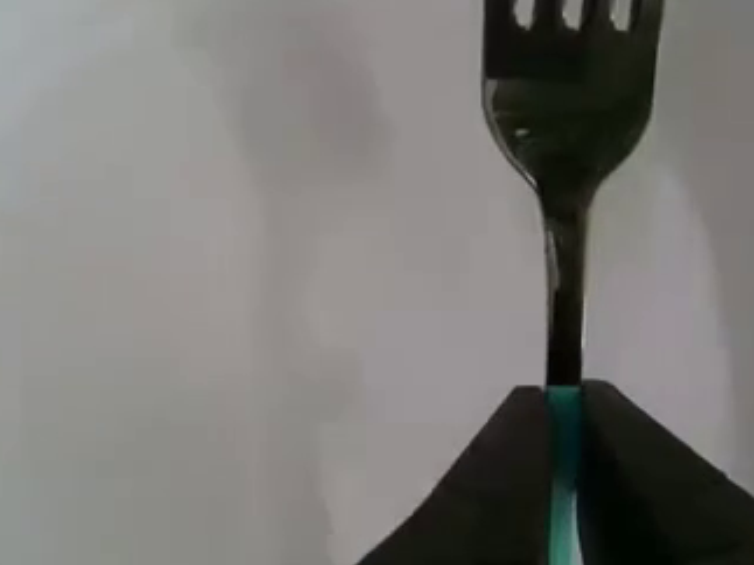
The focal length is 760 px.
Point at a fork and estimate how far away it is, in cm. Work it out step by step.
Pixel: (570, 73)
Edges: (486, 112), (644, 126)
Size in pixels = sqrt((644 - 486)^2 + (126 - 112)^2) = 159 px
Real size ≈ 2.1 cm
Depth = focal length * real size / size in pixels = 760 * 2.1 / 159 = 10.0 cm
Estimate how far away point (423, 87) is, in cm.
14.0
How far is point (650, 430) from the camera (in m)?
0.085
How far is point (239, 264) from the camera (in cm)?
14.1
